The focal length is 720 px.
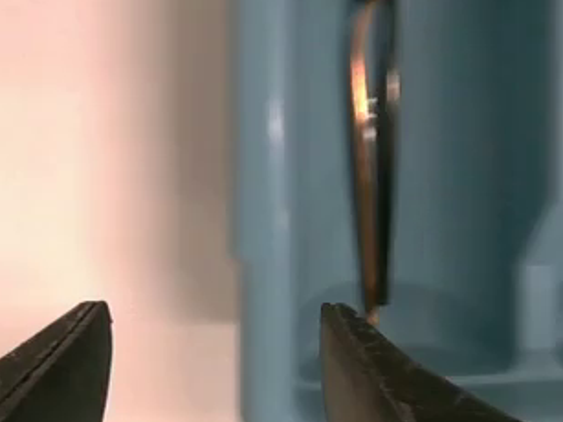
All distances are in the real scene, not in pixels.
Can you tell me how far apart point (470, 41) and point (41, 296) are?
239 mm

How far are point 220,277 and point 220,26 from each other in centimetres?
12.2

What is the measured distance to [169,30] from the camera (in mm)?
346

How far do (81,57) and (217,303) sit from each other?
13.5cm

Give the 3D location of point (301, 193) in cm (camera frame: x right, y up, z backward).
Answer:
(0.9, 0.8, -34.7)

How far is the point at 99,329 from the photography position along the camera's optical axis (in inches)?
5.68

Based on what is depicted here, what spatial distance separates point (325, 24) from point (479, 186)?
0.107m

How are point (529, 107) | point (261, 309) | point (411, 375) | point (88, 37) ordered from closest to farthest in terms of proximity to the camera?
point (411, 375), point (261, 309), point (529, 107), point (88, 37)

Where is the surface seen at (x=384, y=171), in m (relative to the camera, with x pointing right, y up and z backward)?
(0.050, 0.019, -0.356)

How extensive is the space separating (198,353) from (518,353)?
0.148 meters

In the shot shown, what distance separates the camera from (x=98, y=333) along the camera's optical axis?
0.141 metres

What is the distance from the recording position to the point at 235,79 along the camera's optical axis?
0.261 m

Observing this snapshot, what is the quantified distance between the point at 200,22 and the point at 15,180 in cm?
11.6

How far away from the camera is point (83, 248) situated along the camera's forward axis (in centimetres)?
33.9

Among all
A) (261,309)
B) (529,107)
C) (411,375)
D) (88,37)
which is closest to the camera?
(411,375)

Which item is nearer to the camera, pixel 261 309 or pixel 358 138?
pixel 261 309

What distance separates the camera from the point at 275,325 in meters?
0.263

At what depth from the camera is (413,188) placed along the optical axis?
36.1cm

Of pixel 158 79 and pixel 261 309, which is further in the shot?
pixel 158 79

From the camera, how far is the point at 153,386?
344 mm

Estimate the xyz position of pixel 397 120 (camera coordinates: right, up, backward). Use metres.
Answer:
(0.056, 0.044, -0.357)

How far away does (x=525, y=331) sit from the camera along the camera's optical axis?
32.2cm

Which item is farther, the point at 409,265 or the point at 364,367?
the point at 409,265
